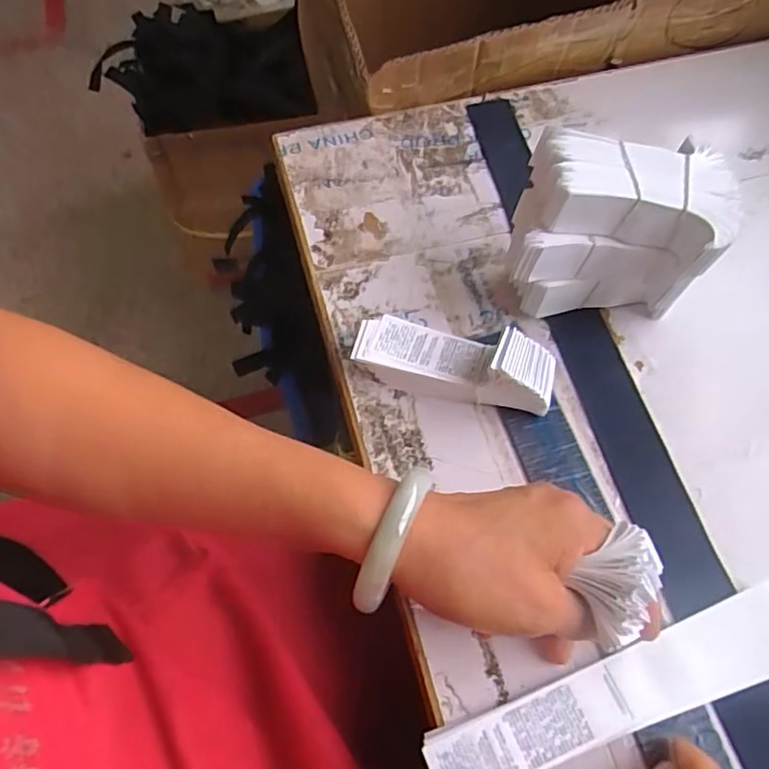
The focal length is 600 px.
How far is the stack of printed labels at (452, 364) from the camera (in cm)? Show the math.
Edge pixels: (354, 344), (554, 375)
Actual size ≈ 12.5 cm
Size in the image = √((554 - 354)² + (375 - 344)²) = 202 px
Distance from the camera = focal length × actual size / size in the image = 600 × 12.5 / 202 = 37.1 cm
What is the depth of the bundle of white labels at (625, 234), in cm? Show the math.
Edge pixels: (512, 218), (742, 218)
Actual size ≈ 14.6 cm
Size in the image = 742 - 512 = 230 px
Distance from the camera = focal length × actual size / size in the image = 600 × 14.6 / 230 = 38.1 cm
